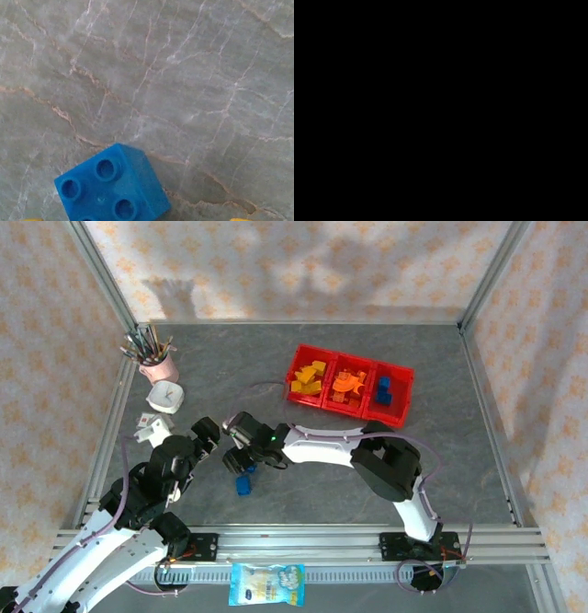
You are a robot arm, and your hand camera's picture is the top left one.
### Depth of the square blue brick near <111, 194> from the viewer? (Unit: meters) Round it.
0.10

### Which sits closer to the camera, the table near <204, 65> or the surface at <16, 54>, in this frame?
table near <204, 65>

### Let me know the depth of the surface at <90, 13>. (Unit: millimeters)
169

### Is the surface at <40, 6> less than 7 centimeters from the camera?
Nope

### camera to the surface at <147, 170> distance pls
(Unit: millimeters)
127

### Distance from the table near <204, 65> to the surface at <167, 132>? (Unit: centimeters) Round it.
4

